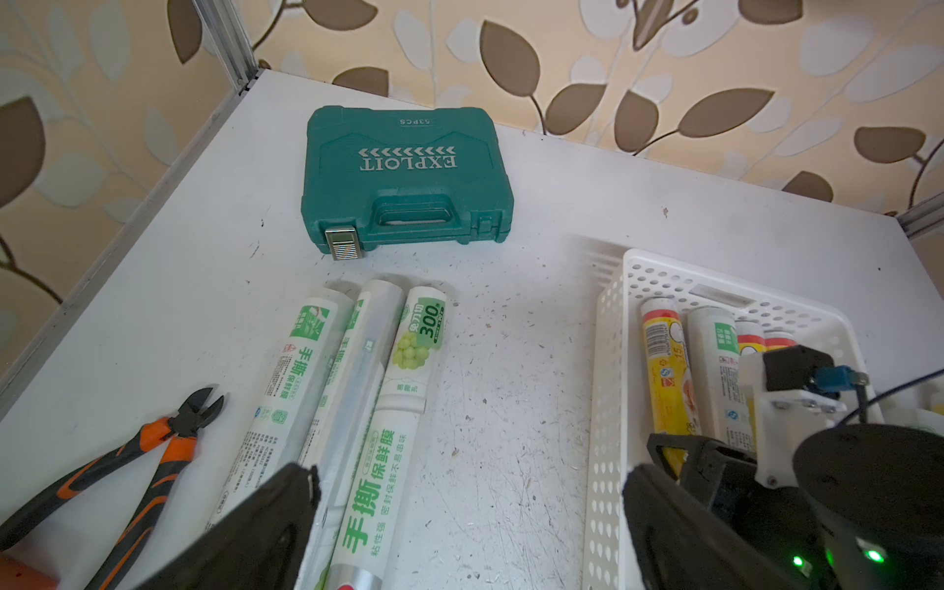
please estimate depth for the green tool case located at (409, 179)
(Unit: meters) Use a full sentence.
Measured from the camera, the green tool case located at (409, 179) is 0.391 meters away.
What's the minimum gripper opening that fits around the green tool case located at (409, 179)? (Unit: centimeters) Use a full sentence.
The width of the green tool case located at (409, 179) is 24.0 centimeters.
